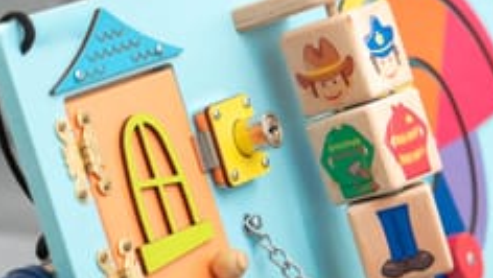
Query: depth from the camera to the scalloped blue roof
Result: It's about 114 centimeters away.
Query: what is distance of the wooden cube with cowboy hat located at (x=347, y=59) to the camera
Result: Close to 121 centimeters.
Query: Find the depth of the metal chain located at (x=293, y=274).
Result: Around 123 centimeters.
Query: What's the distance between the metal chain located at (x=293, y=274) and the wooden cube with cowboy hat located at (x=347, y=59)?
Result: Estimated: 12 centimeters.
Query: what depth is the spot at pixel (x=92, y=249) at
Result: I'd estimate 112 centimeters.
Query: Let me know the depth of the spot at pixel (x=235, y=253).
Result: Approximately 117 centimeters.
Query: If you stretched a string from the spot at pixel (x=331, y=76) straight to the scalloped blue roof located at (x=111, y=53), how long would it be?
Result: Looks like 13 centimeters.
